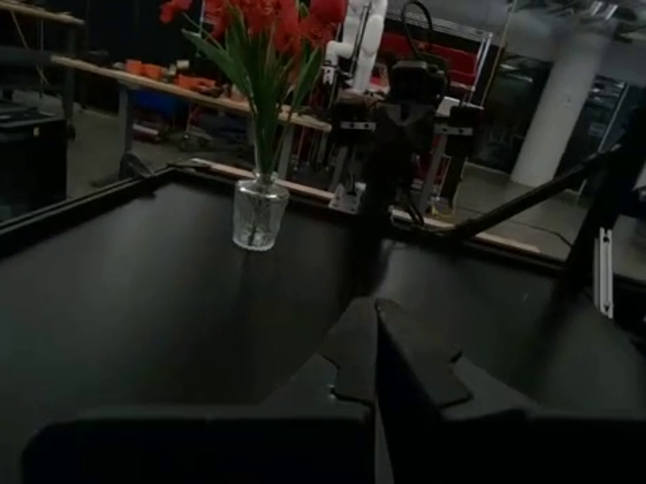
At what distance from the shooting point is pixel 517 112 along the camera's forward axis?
16.375 feet

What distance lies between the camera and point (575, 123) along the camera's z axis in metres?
4.879

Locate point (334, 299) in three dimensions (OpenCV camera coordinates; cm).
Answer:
(1.3, 6.5, 49.6)

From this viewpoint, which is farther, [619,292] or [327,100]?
[327,100]

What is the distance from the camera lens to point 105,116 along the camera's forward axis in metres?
5.036

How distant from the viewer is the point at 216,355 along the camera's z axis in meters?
0.364

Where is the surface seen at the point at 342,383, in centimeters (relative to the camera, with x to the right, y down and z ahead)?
(0.3, 2.1, 6.5)

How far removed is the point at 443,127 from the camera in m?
0.568

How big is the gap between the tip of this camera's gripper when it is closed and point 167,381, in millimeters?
265

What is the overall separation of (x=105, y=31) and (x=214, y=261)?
3672mm

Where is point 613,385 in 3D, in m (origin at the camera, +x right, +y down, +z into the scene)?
(0.307, 0.152, 0.446)

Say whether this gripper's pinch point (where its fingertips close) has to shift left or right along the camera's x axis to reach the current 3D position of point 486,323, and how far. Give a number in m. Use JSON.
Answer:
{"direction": "right", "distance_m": 0.185}

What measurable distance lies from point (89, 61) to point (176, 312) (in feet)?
11.013

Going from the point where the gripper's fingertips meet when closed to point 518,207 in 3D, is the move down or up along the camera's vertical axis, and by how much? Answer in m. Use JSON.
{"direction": "up", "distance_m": 0.077}

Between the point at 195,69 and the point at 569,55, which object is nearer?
the point at 195,69

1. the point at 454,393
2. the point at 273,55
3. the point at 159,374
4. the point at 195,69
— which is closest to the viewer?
the point at 454,393

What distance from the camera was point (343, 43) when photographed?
8.415ft

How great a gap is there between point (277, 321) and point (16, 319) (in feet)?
0.710

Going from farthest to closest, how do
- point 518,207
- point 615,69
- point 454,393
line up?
1. point 615,69
2. point 518,207
3. point 454,393

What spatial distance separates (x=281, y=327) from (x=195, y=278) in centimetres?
11.8

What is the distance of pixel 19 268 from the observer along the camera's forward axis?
1.392ft

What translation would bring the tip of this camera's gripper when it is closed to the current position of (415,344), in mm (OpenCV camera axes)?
(3, -1, -30)

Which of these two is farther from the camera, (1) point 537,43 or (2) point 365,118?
(1) point 537,43

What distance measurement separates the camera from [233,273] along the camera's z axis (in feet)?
1.660

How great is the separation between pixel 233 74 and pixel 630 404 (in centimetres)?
55.0

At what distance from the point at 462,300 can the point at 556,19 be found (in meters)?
5.324

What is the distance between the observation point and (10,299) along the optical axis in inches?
14.84
